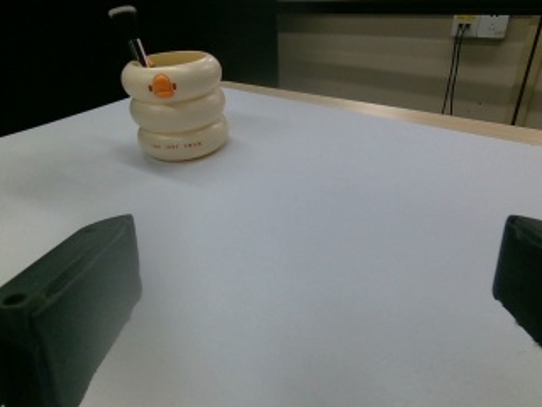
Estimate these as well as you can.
Could you estimate how far point (x=398, y=61) is from the camera in cm? Round it.
143cm.

I want to know how far point (x=398, y=61) is from point (x=97, y=302). Measure in cm. Round it.
157cm.

i need the depth for point (x=187, y=224)
Measure in cm. Round it.
30cm.

Depth ordering question: point (x=356, y=301) in front of point (x=78, y=290) relative to the camera? Yes or no?
No.

